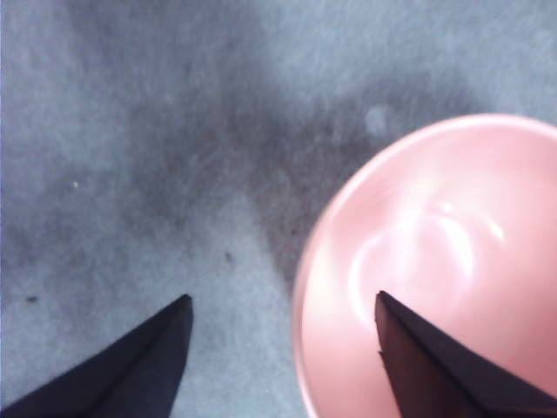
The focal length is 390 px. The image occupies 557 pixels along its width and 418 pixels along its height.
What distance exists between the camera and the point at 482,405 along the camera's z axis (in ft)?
0.223

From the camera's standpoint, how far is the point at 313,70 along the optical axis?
16.4 centimetres

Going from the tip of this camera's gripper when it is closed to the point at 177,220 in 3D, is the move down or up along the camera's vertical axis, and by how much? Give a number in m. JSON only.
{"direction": "up", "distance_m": 0.025}

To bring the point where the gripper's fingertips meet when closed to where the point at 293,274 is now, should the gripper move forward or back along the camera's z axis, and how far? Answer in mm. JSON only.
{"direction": "forward", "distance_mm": 40}

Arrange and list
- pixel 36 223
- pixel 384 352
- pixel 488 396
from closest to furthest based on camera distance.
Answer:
pixel 488 396, pixel 384 352, pixel 36 223

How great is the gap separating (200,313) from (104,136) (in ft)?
0.255

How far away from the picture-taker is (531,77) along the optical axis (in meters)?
0.180

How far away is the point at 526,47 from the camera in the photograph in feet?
0.589

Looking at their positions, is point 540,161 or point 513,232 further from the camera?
point 513,232

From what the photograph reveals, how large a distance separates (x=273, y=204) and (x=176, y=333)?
0.230ft

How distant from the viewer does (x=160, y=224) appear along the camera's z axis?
0.507ft

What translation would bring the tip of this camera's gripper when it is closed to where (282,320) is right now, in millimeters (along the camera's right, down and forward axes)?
(-2, 16, 39)

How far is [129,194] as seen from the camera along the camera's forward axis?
15.2 centimetres

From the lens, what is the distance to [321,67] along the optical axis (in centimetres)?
16.4

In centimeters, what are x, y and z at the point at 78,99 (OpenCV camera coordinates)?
(-7.8, -4.1, 14.9)

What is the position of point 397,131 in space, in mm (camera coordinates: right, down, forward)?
(48, -34, 170)

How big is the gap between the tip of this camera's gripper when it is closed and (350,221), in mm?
38

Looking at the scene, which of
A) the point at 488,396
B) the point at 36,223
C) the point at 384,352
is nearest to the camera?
the point at 488,396

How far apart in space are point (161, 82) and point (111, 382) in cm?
11.4

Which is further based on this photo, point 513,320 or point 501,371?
point 513,320

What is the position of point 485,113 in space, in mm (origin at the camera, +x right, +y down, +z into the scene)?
(89, -43, 176)

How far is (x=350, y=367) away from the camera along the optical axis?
0.482 ft

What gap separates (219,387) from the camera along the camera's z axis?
0.520 feet

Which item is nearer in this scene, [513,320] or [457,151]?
[457,151]

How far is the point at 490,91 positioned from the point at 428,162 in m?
0.073

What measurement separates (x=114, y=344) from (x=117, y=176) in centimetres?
7.8
